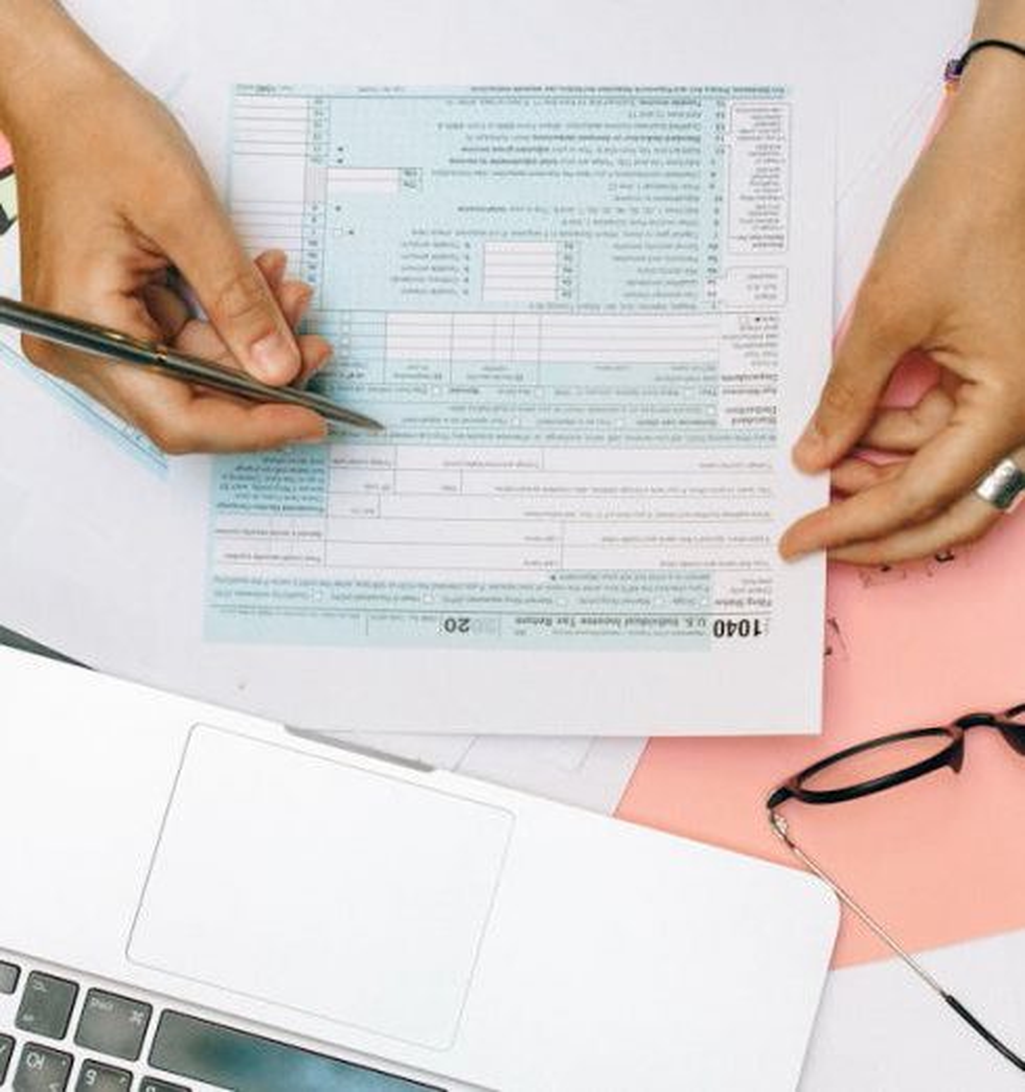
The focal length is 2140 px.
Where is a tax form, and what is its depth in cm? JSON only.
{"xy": [534, 381], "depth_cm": 76.3}
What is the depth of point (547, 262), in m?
0.76
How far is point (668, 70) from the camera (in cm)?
76.0
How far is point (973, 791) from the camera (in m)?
0.77
